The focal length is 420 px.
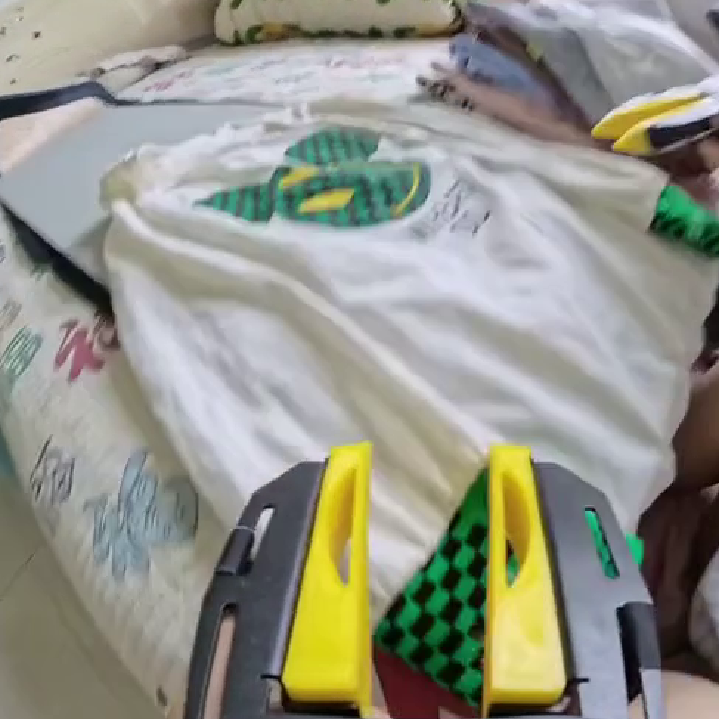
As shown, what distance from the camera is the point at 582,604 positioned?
59 mm

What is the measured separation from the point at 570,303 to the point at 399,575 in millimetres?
232

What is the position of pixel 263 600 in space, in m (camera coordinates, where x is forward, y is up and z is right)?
(0.070, -0.045, -0.020)

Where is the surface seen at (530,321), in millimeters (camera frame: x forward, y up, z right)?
(279, 30, 120)

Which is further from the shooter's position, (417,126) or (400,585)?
(417,126)

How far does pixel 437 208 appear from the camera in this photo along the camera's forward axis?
1.262ft

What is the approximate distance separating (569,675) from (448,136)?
583 millimetres

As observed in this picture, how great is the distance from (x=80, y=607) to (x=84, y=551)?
0.043 meters

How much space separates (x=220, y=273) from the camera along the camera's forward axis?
1.161 feet

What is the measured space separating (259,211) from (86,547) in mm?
335

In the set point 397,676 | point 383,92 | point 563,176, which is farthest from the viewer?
point 383,92

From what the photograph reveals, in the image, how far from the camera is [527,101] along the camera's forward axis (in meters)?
0.540

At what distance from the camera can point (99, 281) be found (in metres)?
0.384

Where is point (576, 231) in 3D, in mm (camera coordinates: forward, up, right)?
(351, 129, 197)

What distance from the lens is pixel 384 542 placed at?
0.188 metres

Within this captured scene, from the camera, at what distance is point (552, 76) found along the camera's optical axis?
0.492m

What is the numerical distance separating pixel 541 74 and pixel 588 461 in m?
0.582

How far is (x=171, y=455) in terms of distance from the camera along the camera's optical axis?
9.93 inches

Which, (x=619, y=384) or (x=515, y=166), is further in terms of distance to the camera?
(x=515, y=166)

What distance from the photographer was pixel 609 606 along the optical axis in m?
0.058

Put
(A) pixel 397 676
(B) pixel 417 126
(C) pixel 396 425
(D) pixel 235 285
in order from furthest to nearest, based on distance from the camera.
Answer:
(B) pixel 417 126, (D) pixel 235 285, (C) pixel 396 425, (A) pixel 397 676

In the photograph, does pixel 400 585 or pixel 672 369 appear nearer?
pixel 400 585

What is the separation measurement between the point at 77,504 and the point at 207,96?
3.257 ft
